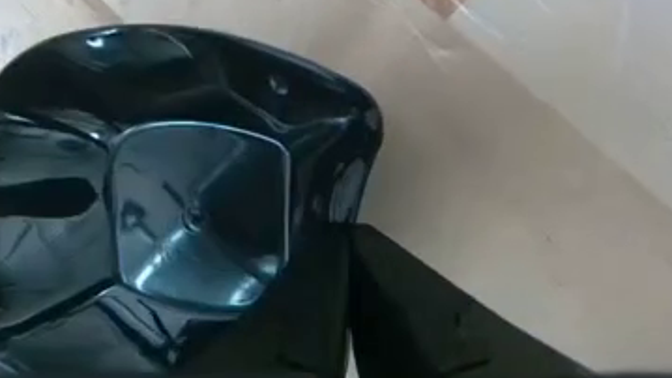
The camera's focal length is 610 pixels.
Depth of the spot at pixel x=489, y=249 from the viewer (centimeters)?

About 11.8cm.

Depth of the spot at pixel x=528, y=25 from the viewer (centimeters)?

About 10.5cm.

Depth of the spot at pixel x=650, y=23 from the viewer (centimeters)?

About 10.0cm.

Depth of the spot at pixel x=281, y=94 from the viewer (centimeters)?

About 10.6cm.

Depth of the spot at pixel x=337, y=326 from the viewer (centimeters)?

About 7.0cm.

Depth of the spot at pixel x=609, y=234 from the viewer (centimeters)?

About 11.1cm.

